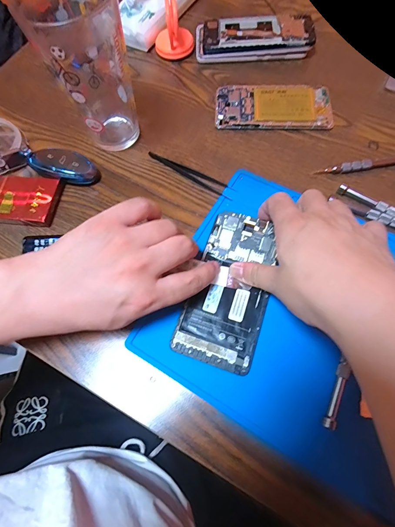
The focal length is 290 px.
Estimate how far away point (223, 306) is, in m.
0.271
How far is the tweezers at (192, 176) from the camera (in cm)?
33.3
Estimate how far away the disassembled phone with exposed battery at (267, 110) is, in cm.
36.2
